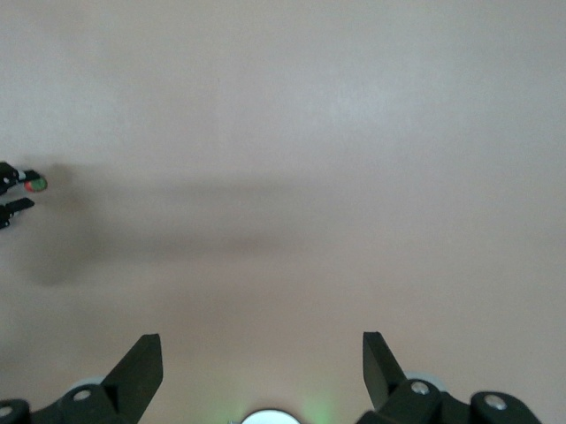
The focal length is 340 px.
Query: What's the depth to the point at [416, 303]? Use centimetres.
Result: approx. 66.6 centimetres
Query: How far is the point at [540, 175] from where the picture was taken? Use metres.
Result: approx. 0.600 metres
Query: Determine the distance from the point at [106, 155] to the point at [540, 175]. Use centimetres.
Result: approx. 78.5 centimetres
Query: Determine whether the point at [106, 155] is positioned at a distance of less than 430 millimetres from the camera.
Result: nope
